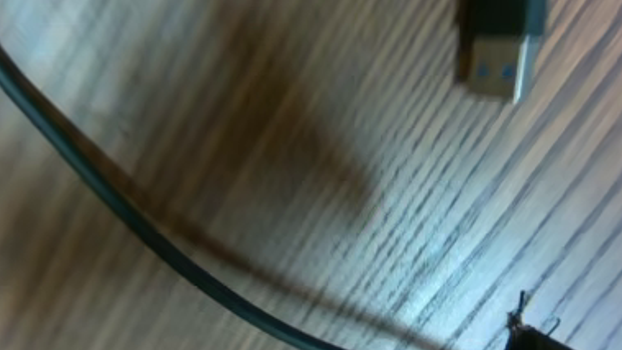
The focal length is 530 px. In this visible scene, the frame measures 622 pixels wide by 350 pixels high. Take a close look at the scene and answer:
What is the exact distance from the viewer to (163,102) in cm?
11.4

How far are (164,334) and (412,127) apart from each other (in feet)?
0.256

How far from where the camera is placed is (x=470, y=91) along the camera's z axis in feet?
0.405

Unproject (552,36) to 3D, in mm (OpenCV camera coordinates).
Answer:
(53, -31, 125)

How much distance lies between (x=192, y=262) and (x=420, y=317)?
0.060 meters

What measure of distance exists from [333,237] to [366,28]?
0.049m

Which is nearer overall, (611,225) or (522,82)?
(522,82)

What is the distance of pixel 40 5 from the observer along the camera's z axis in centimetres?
10.4

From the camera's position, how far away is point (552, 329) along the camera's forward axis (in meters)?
0.149

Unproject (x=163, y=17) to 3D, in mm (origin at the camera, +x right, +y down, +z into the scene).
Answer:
(-31, -33, 109)

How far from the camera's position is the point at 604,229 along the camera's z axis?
0.467 ft

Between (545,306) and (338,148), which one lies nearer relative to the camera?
(338,148)

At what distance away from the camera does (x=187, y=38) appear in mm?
111

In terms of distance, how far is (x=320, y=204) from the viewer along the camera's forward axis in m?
0.127

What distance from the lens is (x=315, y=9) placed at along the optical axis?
0.114m

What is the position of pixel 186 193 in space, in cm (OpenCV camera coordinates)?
(-2.9, 0.4, 12.1)

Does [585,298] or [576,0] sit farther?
[585,298]

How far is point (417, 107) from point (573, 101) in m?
0.037

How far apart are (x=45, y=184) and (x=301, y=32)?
0.067 meters

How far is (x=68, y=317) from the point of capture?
0.124m
